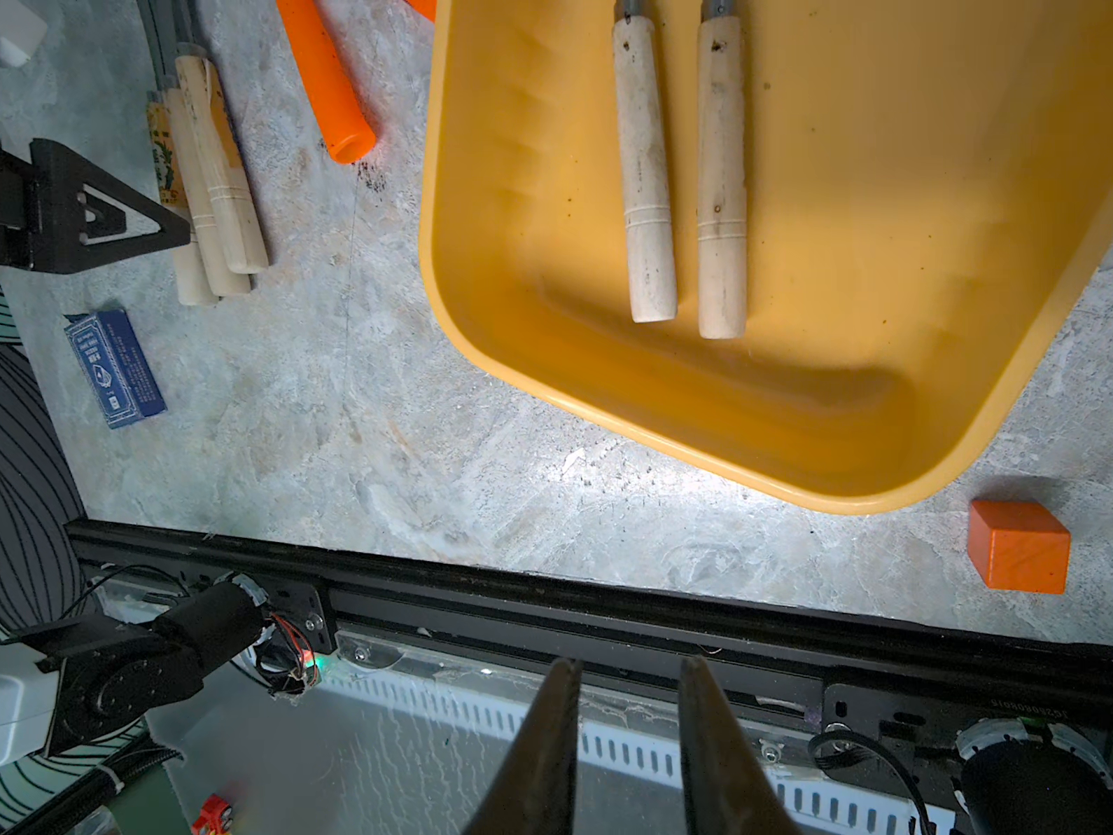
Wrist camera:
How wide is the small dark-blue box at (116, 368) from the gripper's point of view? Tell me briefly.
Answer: The real width of the small dark-blue box at (116, 368) is roughly 2.1 in.
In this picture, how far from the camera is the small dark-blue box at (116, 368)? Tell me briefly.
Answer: From the viewpoint of this photo, the small dark-blue box at (116, 368) is 16.3 in away.
